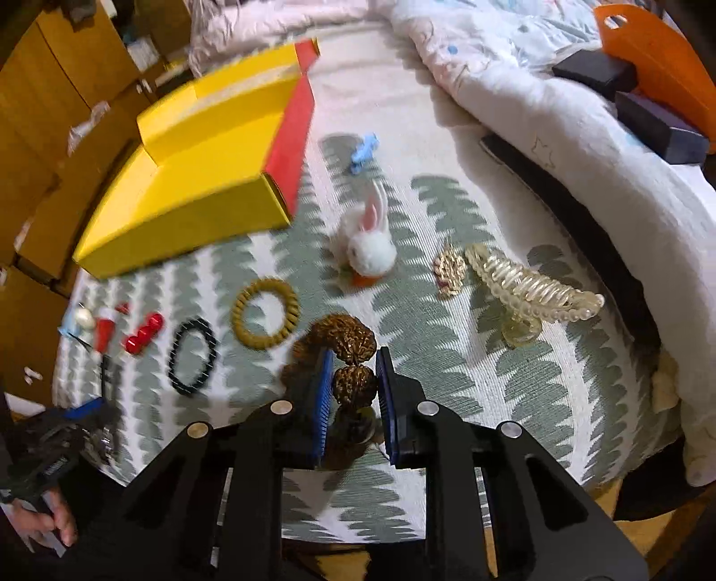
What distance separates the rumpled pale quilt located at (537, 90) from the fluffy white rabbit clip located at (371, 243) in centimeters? 22.6 cm.
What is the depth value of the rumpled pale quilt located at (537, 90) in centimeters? 16.5 cm.
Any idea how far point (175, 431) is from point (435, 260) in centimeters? 25.6 cm.
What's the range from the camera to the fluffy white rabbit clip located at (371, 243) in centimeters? 16.0 cm.
